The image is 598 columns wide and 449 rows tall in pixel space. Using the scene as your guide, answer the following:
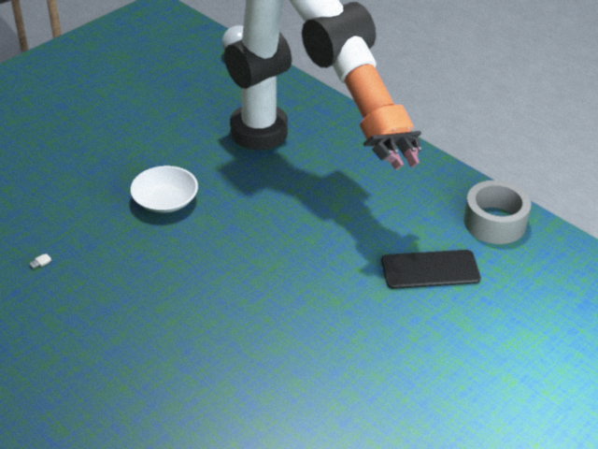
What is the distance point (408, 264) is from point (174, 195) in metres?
0.414

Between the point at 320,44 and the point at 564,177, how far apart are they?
1793 millimetres

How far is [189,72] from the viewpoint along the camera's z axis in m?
2.018

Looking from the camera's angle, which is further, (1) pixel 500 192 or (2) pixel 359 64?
(1) pixel 500 192

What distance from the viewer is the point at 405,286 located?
5.233 ft

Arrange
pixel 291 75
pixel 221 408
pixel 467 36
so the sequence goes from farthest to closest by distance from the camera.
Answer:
pixel 467 36 → pixel 291 75 → pixel 221 408

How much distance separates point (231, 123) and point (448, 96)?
1.779m

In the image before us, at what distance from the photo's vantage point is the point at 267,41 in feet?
5.593

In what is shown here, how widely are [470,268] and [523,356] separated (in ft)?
0.590

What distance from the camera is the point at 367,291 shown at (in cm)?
159.4

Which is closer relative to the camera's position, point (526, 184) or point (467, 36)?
point (526, 184)

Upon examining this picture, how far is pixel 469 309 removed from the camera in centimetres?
157.0

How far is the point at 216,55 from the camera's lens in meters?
2.062

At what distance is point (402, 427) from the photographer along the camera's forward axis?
55.43 inches

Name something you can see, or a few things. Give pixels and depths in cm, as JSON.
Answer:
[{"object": "phone", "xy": [430, 268], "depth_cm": 162.0}, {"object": "bowl", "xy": [163, 189], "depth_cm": 175.6}]

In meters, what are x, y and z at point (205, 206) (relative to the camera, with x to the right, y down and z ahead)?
(-0.157, -0.030, 1.732)

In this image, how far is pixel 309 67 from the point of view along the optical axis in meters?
3.608

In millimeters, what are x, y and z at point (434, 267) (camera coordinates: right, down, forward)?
(213, 66, 1623)
